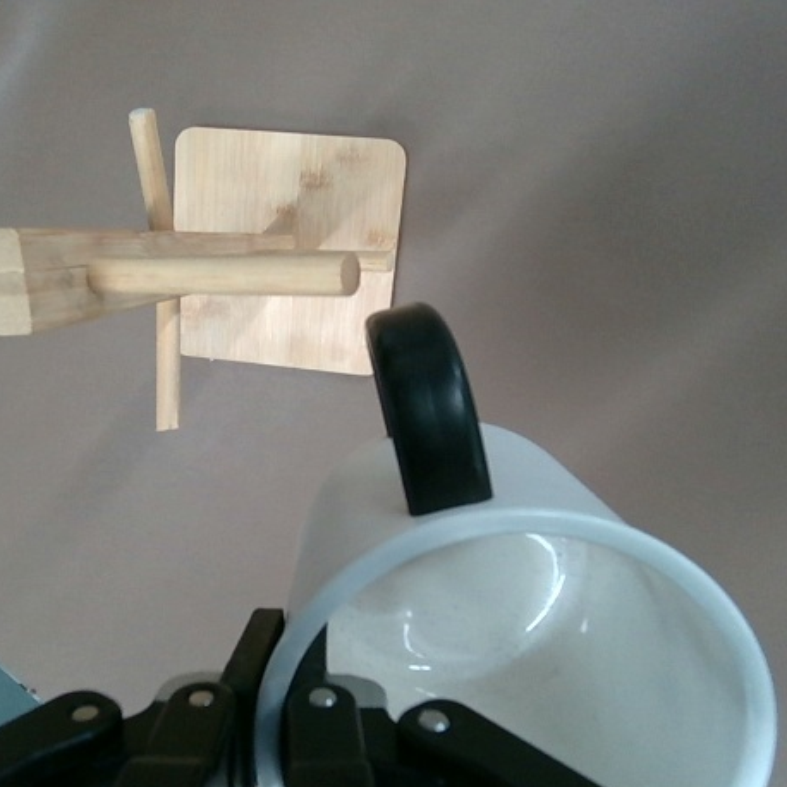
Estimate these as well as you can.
**will need to grip the black handle, how wide is it
I need it in cm.**
Probably around 1.6 centimetres.

**Need to know how long the black handle is before moving on. I need it in cm.**
close to 3.8 centimetres

**ok so the cup and the black handle, which one is further away from the camera in this shot**
My answer is the cup.

